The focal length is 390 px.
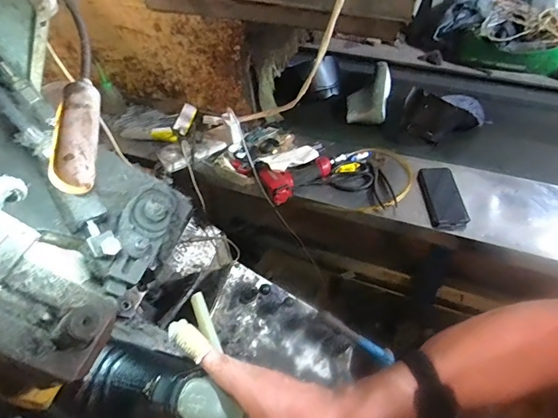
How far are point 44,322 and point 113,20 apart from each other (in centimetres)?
106.7

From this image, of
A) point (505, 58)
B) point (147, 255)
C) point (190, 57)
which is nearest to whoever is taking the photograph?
point (147, 255)

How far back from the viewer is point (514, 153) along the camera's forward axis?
1102mm

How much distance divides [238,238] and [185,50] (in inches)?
28.22

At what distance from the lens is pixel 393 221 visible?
3.034ft

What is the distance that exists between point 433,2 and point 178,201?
4.036 feet

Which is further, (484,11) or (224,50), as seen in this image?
(484,11)

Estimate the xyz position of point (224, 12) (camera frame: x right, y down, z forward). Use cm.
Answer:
(-12.8, -46.1, 93.3)

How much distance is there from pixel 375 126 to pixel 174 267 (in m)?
0.722

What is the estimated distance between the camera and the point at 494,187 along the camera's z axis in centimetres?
93.2

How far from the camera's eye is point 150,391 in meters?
0.345

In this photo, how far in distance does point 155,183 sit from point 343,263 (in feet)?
3.944

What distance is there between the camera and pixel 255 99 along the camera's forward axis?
110.8cm

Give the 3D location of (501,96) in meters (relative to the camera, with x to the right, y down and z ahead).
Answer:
(0.719, -0.363, 1.238)

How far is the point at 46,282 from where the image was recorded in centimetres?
22.2

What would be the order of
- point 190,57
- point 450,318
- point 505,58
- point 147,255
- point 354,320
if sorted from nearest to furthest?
1. point 147,255
2. point 190,57
3. point 505,58
4. point 450,318
5. point 354,320

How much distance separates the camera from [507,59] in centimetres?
118.9

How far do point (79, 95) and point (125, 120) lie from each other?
1.064 m

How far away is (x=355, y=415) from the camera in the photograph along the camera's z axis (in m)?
0.349

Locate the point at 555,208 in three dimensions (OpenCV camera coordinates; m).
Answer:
(0.626, -0.001, 0.865)

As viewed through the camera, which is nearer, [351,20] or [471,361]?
[471,361]

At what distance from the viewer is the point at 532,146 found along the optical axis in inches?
42.70

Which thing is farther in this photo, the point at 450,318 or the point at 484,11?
the point at 450,318
